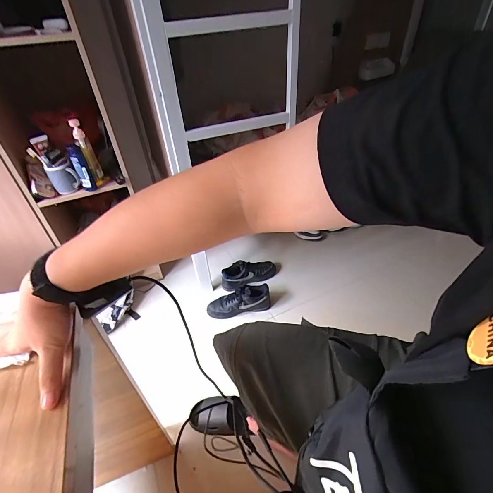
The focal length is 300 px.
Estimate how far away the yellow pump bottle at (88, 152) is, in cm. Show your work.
Opposite edges: (69, 118), (103, 183)
Real size ≈ 27.4 cm
Apparent size = √((103 - 69)² + (183 - 118)²) = 73 px
Distance = focal length × real size / apparent size = 300 × 27.4 / 73 = 112.6 cm
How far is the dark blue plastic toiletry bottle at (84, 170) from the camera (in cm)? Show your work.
Opposite edges: (70, 145), (92, 191)
Real size ≈ 18.9 cm
Apparent size = √((92 - 70)² + (191 - 145)²) = 51 px
Distance = focal length × real size / apparent size = 300 × 18.9 / 51 = 111.2 cm
